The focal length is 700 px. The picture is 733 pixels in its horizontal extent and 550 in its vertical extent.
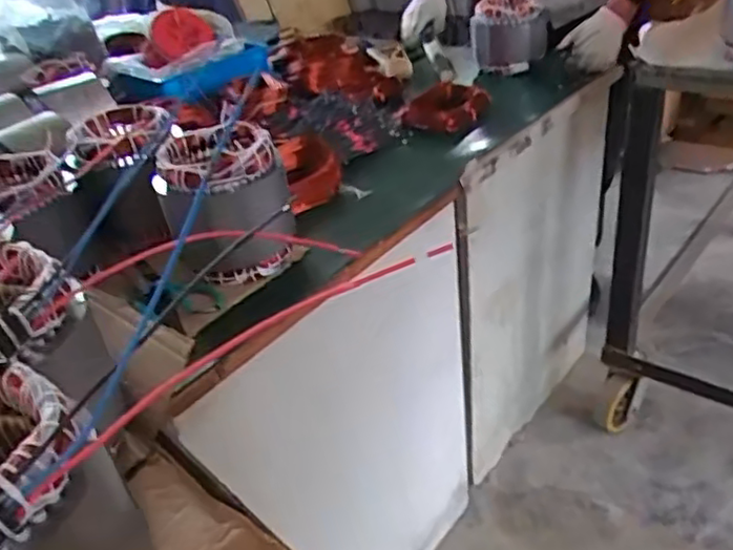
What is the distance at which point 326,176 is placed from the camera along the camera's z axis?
1.061 m

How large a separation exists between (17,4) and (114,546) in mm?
1544

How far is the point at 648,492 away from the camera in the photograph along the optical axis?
148.9 centimetres

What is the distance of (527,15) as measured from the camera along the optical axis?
140.7 centimetres

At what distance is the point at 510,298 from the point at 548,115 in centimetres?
37.1

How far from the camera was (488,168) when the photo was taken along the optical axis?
111.8cm

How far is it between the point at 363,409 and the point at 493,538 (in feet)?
1.552

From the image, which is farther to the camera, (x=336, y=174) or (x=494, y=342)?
(x=494, y=342)

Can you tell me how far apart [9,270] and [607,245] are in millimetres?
1594

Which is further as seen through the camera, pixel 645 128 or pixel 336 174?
pixel 645 128

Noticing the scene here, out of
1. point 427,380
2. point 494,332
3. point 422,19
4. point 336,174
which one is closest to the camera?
point 336,174

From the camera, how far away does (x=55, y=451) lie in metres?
0.337

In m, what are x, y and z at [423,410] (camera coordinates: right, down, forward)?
(0.102, 0.243, 1.247)

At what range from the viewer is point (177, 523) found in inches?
19.34

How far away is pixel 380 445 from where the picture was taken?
1193 millimetres

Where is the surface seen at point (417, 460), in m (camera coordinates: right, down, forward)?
(0.093, 0.339, 1.276)

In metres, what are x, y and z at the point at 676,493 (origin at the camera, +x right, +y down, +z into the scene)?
(0.659, 0.465, 1.480)

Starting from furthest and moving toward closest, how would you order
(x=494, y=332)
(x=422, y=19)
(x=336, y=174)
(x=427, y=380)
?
(x=422, y=19) → (x=494, y=332) → (x=427, y=380) → (x=336, y=174)

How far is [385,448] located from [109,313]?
692mm

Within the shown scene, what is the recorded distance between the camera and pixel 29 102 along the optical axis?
123.2cm

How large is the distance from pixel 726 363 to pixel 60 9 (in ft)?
5.954

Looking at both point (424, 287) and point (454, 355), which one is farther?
point (454, 355)

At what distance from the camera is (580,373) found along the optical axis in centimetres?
176.8
